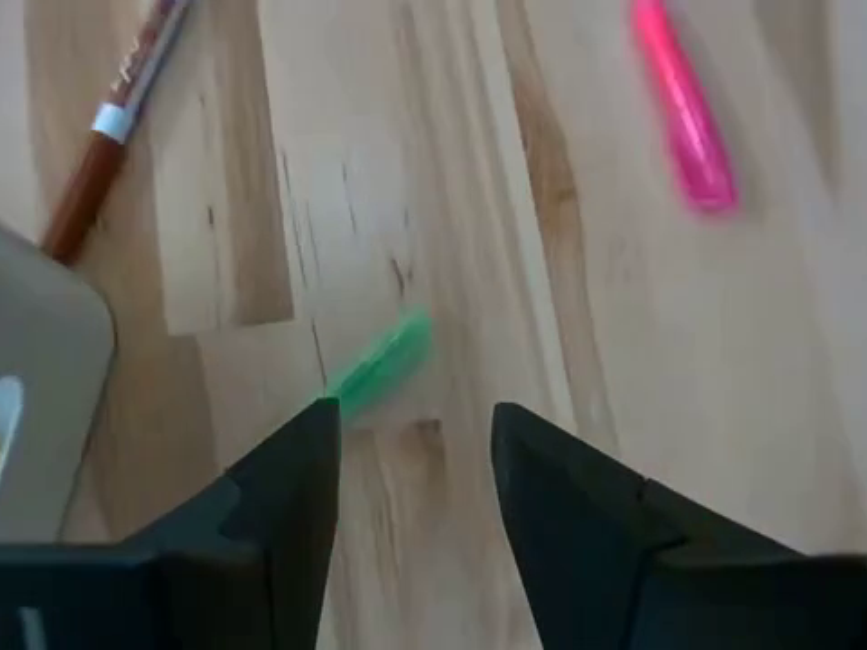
<question>If the pink marker seen at x=692, y=136 were slid straight up to the top edge of the photo, would it still be in the right half?
A. yes
B. no</question>
<answer>A. yes</answer>
<question>Which image half, right or left, should the arm drop a lid in so it shares a side with the pink marker seen at x=692, y=136?
A. right
B. left</question>
<answer>A. right</answer>
